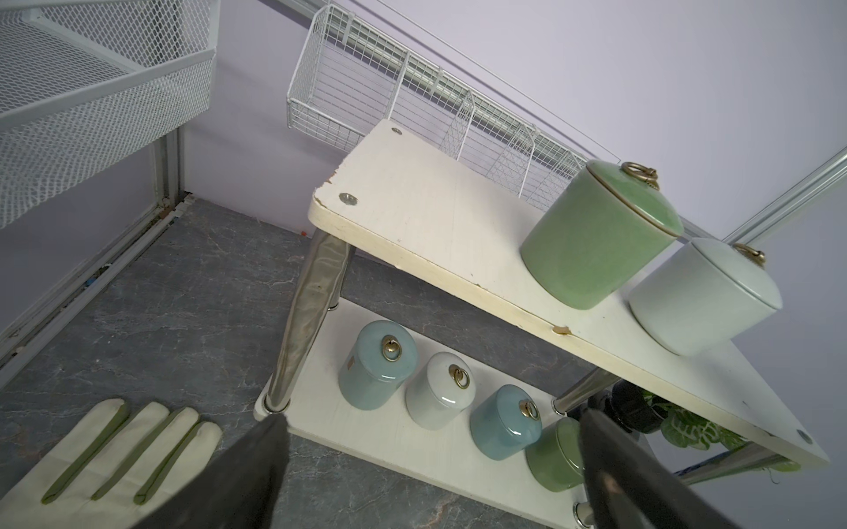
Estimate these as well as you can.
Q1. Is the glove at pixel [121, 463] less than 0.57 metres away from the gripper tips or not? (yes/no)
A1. Yes.

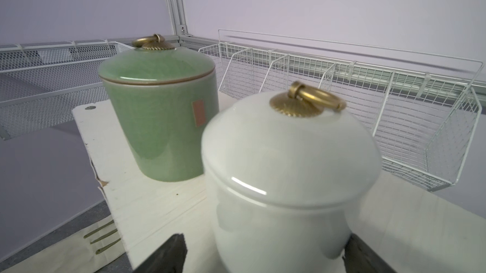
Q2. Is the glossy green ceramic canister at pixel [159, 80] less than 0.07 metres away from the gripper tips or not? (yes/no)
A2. No.

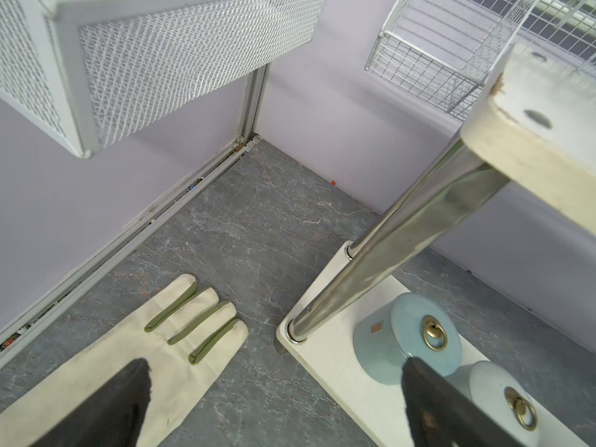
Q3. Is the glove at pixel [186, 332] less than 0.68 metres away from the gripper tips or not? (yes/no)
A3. Yes.

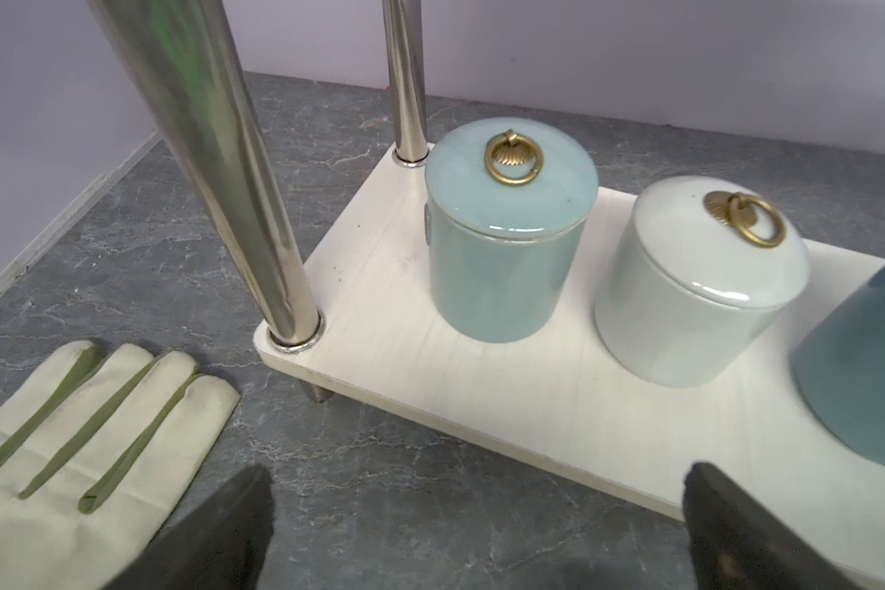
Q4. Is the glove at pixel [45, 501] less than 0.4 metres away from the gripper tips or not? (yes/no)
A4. Yes.

